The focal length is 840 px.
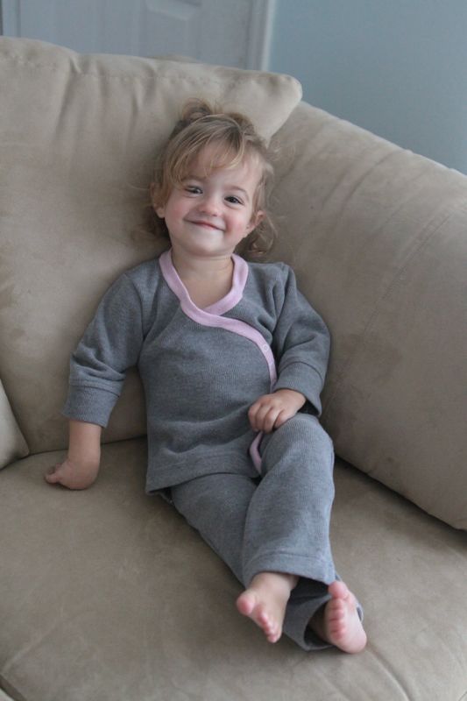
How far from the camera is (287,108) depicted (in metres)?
1.52

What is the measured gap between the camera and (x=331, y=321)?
1.40 meters

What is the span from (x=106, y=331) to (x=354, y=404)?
0.42 metres

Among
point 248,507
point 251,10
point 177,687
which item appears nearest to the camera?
point 177,687

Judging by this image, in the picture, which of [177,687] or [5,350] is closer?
[177,687]

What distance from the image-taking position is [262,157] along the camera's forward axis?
1.43 meters

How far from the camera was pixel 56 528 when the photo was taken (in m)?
1.22

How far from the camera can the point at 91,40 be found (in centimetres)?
301

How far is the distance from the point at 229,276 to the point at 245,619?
1.93 ft

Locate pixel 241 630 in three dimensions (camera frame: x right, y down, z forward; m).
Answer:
(0.01, 0.36, 1.08)

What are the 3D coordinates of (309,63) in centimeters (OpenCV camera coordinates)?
(21, -81, 236)

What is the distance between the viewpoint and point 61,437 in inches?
55.4

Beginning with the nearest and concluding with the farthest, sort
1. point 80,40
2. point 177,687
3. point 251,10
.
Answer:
point 177,687, point 251,10, point 80,40

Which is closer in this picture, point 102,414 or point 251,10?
point 102,414

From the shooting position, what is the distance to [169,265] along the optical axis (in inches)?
55.7

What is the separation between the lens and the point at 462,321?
1263 mm

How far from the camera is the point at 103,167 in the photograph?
1.39m

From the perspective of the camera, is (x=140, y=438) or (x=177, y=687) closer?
(x=177, y=687)

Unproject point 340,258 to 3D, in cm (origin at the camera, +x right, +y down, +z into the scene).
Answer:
(18, -15, 140)

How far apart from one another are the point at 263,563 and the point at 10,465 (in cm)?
51

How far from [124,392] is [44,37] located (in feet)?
7.13

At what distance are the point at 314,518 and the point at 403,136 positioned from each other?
136 centimetres

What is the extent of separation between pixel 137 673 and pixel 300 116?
3.36 ft
